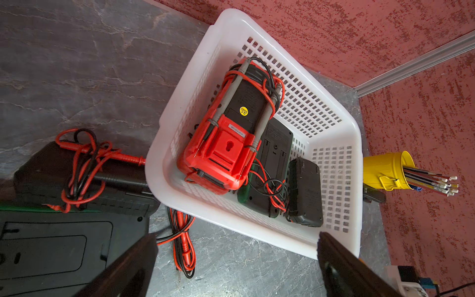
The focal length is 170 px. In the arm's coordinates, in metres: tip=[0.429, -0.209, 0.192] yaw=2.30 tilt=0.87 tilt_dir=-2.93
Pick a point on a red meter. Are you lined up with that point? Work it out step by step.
Red meter: pixel (225, 128)
Where the gripper would land if lowered vertically: (176, 214)
Error right in the picture ~ 0.033 m
Error up in the picture ~ 0.097 m
Picture right, in the arm's axes = (cos(yaw), sin(yaw)) = (cos(2.30), sin(2.30)) = (-0.666, 0.746)
Picture up, in the arm's axes = (-sin(yaw), cos(yaw)) = (-0.746, -0.666)
Move = error right * picture right + error up * picture up = 0.033 * (-0.666, 0.746) + 0.097 * (-0.746, -0.666) = (-0.094, -0.040) m
Target = tip + move = (0.429, -0.209) + (-0.094, -0.040) = (0.335, -0.249) m
Length of the move = sqrt((-0.094)**2 + (-0.040)**2) = 0.102 m
Lined up (within 0.02 m)? 0.102 >= 0.02, so no
